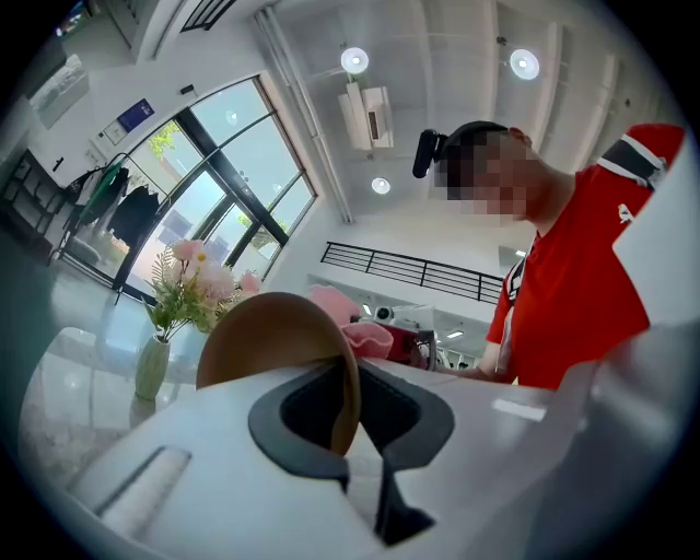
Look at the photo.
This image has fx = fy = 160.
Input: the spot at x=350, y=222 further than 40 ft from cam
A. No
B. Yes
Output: A
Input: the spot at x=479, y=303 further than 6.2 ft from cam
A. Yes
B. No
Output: A
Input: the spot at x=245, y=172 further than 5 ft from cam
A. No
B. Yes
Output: B
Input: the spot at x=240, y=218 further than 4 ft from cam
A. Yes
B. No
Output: A
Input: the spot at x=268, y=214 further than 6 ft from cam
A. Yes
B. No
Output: A
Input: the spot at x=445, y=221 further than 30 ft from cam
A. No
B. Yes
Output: A
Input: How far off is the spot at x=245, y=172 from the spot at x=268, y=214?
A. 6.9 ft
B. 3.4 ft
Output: B
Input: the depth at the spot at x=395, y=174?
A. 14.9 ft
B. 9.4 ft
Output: A
